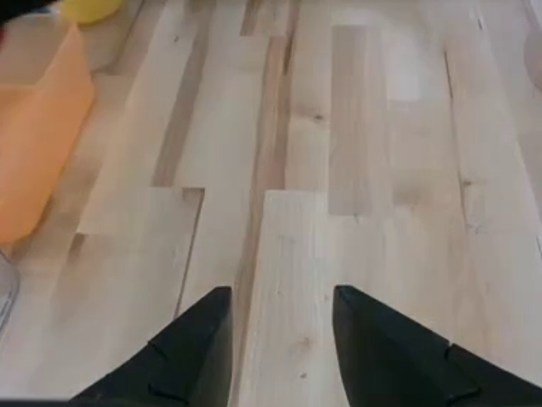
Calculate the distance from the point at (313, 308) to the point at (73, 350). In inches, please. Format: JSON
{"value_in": 5.8}

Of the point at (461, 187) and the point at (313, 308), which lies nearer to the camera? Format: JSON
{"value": "point at (313, 308)"}

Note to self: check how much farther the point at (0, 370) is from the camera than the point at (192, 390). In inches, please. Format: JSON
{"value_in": 7.9}

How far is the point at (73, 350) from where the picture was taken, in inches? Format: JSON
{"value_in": 10.5}

